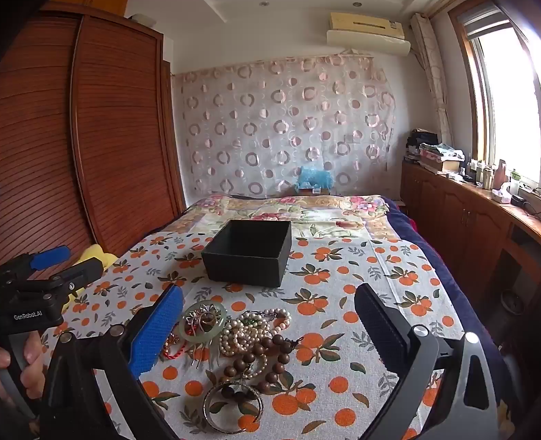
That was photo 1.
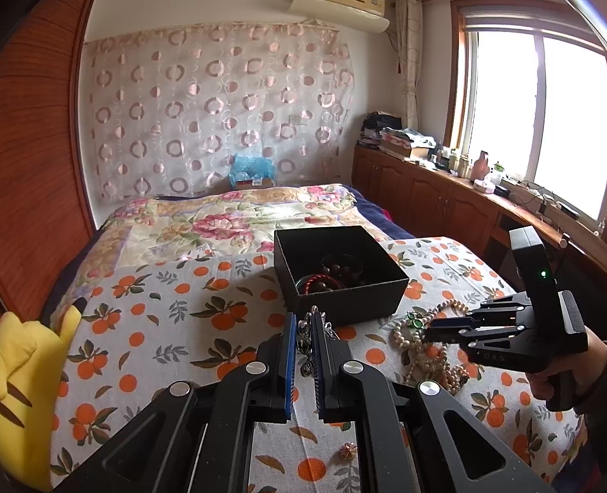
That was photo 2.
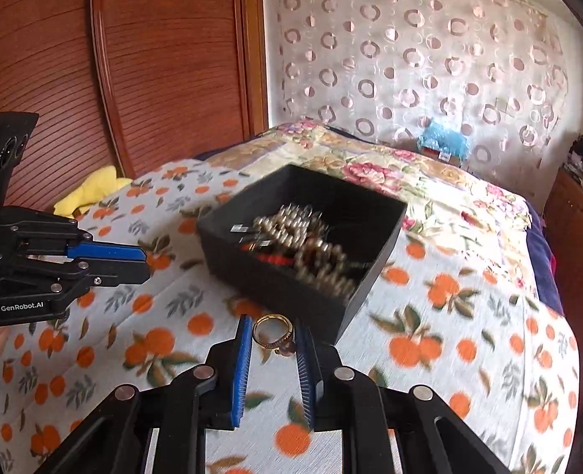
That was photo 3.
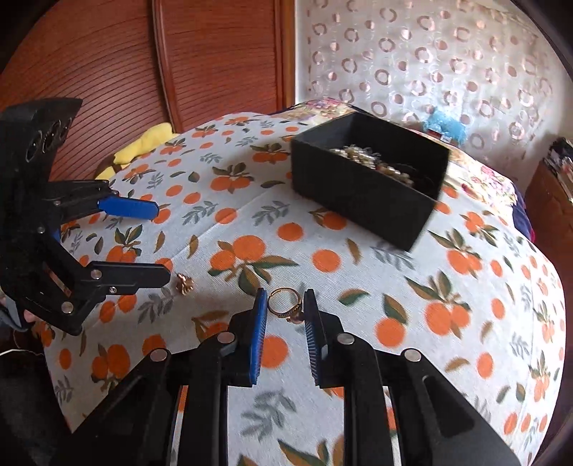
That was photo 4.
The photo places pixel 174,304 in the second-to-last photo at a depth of 7.7 in.
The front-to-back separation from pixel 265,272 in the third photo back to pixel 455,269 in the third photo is 2.5 in.
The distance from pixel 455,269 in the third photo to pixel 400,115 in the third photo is 73.0 in.
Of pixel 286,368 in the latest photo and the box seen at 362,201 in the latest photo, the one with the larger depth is the box seen at 362,201 in the latest photo.
